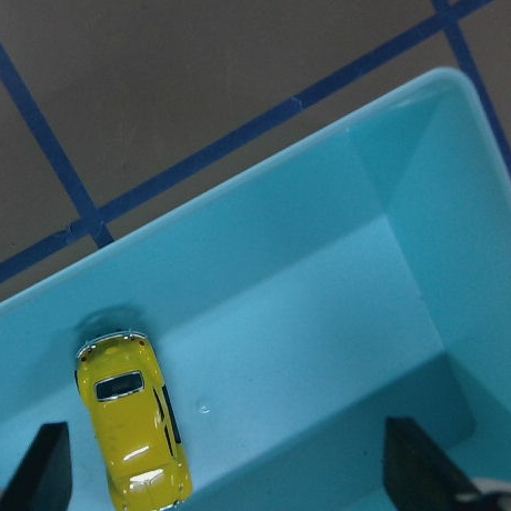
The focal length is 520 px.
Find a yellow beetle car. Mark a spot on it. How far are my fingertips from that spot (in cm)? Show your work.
Where the fingertips would meet: at (223, 430), depth ≈ 16.0 cm
Yellow beetle car: at (118, 374), depth ≈ 27.5 cm
Ahead = object depth - fingertip depth = 27.5 - 16.0 = 11.5 cm
Right of the fingertips ≈ -4.8 cm
Down from the fingertips ≈ 1.2 cm
Straight-line distance = sqrt(ahead^2 + right^2 + down^2) = sqrt(11.5^2 + (-4.8)^2 + 1.2^2) = 12.5 cm
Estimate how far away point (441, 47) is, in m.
0.30
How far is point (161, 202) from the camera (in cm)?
29.8
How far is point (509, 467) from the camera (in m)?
0.30
